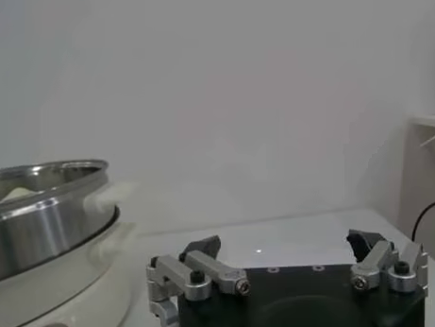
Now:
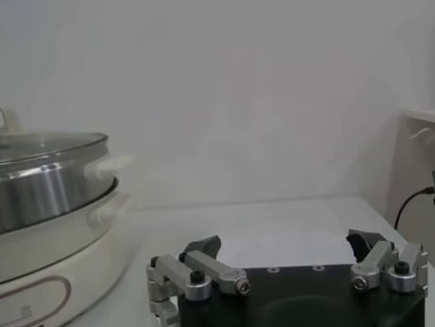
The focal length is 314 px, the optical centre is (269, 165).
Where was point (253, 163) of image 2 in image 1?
[259, 180]
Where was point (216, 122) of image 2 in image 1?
[219, 140]
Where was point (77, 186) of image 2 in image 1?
[76, 222]
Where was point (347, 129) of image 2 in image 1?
[354, 140]
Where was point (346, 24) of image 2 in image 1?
[348, 33]
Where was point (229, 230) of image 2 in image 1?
[239, 253]
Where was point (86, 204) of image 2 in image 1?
[86, 240]
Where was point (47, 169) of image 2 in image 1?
[43, 206]
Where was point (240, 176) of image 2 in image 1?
[246, 194]
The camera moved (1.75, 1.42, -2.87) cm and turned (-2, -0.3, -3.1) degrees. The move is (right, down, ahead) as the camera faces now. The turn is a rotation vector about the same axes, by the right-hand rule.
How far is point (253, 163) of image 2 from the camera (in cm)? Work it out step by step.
Same point in image 1: (259, 180)
Lens distortion: small
Without the rotation = (259, 180) rotated by (2, 0.3, 3.1) degrees = (260, 169)
Parallax in x = 260 - 253 = 7 px, too small to triangulate
Depth ≈ 76.5 cm
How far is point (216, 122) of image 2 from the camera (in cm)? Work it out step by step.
Same point in image 1: (219, 140)
Lens distortion: small
Without the rotation = (219, 140) rotated by (2, 0.3, 3.1) degrees = (222, 126)
Parallax in x = 222 - 216 = 6 px, too small to triangulate
Depth ≈ 73.2 cm
